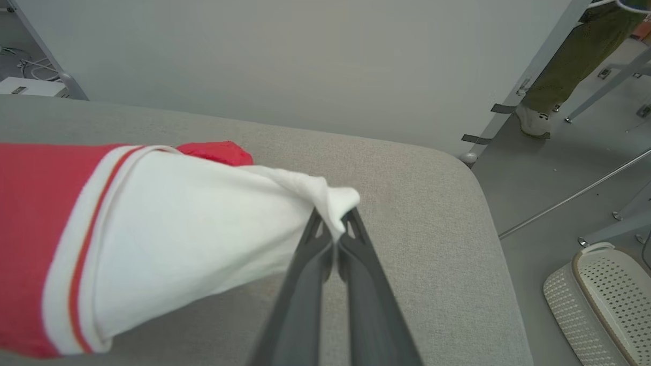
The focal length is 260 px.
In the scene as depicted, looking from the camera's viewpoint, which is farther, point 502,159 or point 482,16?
point 502,159

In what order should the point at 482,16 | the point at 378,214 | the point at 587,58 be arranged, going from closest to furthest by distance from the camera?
the point at 378,214 → the point at 482,16 → the point at 587,58

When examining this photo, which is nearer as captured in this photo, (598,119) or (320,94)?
(320,94)

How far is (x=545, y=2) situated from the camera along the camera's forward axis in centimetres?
39.2

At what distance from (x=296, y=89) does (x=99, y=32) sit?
50.4 cm

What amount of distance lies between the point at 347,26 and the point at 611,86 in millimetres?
1392

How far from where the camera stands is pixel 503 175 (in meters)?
1.00

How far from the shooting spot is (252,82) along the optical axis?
0.63m

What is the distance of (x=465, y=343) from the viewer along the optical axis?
0.29 m

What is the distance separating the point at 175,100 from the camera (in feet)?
2.41

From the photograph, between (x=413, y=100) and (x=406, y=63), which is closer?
(x=406, y=63)

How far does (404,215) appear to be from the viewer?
38.5 cm

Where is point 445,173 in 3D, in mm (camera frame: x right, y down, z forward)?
(213, -17, 461)

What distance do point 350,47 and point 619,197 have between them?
120.7 cm

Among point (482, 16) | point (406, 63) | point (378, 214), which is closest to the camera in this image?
point (378, 214)

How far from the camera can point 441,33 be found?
465mm

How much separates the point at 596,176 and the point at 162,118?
1.52 m

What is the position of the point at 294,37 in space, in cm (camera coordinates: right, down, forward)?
(-6.3, -29.7, 52.6)

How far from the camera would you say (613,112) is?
4.421 ft

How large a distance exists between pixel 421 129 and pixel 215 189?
0.61 metres

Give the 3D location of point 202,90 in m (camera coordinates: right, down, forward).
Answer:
(-0.326, -0.246, 0.686)

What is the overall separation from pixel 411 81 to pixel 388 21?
0.432ft

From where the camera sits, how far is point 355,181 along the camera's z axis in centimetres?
41.4
